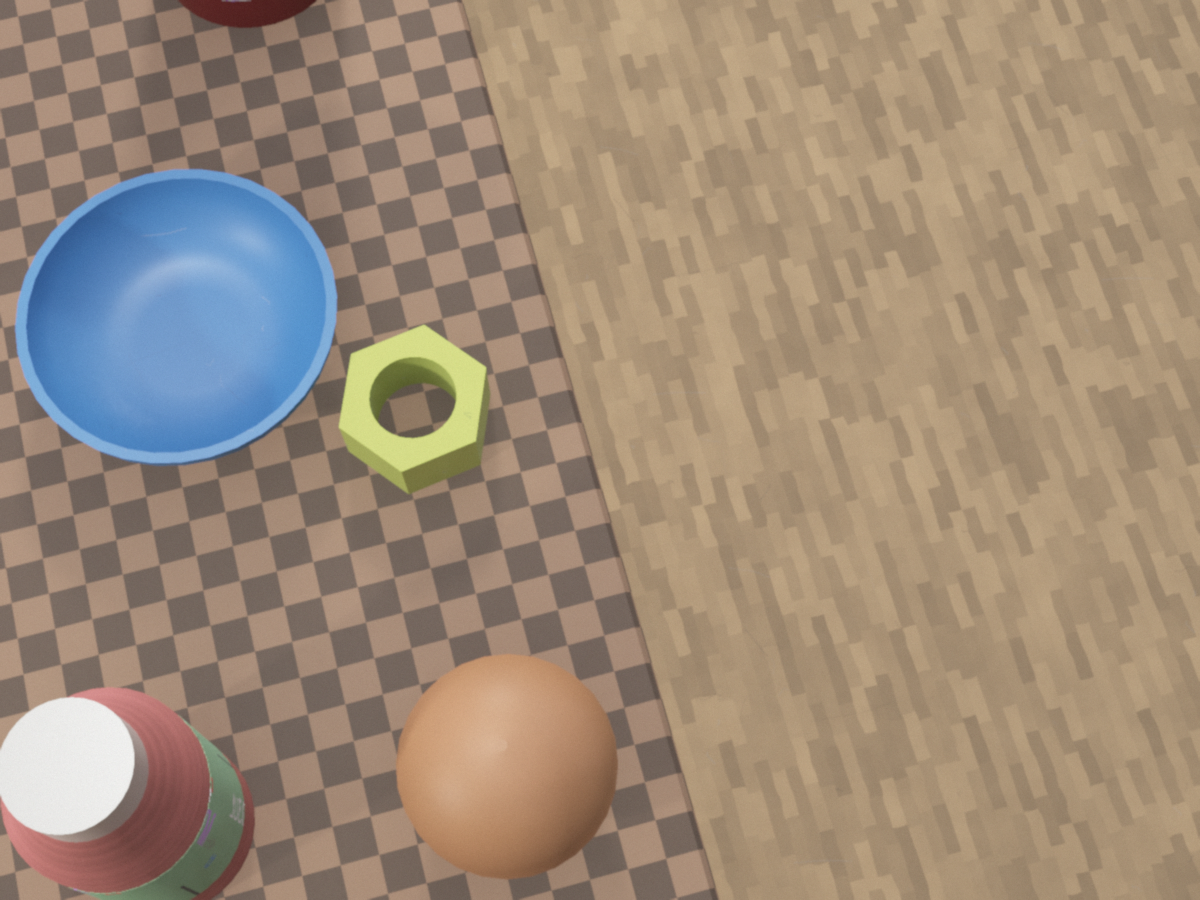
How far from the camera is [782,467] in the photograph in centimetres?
122.0

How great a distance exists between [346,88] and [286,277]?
0.07 m

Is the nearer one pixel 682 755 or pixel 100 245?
pixel 100 245

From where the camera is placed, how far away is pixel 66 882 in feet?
1.35

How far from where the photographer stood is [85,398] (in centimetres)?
51.4

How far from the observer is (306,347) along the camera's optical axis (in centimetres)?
51.8

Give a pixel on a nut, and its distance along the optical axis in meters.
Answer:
(397, 372), 0.514 meters

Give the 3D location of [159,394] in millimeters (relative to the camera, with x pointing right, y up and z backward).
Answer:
(-128, 16, -520)

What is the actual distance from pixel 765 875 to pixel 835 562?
0.694 feet

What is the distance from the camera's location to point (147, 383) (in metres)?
0.52

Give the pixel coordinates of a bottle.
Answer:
(123,799)

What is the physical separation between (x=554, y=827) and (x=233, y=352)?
0.18 metres

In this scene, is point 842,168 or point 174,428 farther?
point 842,168

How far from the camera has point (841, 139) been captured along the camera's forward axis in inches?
51.36

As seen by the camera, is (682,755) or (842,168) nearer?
(682,755)

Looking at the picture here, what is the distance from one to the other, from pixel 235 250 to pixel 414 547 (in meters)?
0.11

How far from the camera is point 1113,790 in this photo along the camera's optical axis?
3.759 feet

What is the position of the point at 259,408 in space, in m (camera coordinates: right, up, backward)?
(-0.098, 0.012, -0.515)

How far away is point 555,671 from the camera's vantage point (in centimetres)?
45.4
